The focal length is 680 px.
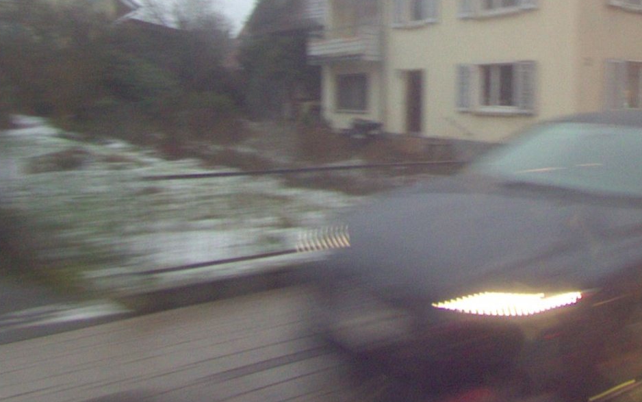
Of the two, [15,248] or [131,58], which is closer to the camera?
[15,248]

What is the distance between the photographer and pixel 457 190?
3850mm

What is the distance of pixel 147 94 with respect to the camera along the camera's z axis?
82.7ft

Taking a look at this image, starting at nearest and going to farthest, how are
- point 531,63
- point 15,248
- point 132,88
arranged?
point 15,248
point 531,63
point 132,88

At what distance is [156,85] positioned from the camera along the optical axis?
25.4 metres

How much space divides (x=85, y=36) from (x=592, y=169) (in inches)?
881

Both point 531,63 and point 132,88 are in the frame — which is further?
point 132,88

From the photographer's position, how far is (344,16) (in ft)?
80.2

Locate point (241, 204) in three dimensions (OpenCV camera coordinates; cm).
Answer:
(-95, 2, 849)

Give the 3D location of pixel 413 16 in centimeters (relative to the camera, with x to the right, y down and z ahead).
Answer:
(298, -569, 2123)

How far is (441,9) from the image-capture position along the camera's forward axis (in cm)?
1846

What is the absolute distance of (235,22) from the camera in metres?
35.2

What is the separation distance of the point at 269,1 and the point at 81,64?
9669 millimetres

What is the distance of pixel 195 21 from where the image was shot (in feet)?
94.3

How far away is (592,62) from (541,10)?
1758mm

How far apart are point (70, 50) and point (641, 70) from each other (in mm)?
18623

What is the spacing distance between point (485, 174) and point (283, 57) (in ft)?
76.9

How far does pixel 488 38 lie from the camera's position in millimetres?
16775

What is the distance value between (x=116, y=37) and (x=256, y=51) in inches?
223

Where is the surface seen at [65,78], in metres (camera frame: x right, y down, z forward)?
(-8.60, -4.06, 23.91)

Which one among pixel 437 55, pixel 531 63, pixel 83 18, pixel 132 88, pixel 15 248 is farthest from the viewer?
pixel 132 88

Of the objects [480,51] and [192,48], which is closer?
[480,51]

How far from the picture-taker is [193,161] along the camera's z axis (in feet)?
50.6
